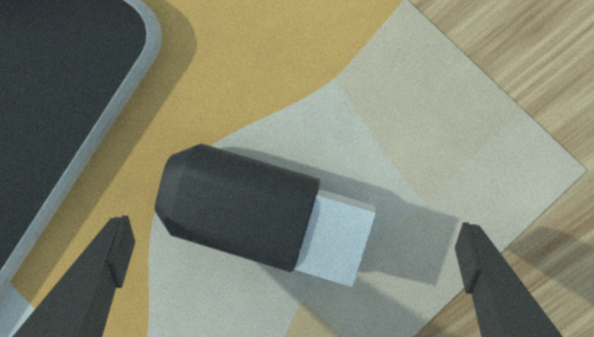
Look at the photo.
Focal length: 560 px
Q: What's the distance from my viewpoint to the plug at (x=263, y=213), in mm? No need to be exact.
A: 143
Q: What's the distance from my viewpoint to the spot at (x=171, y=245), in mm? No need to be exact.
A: 167
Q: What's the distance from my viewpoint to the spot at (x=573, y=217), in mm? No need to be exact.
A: 155
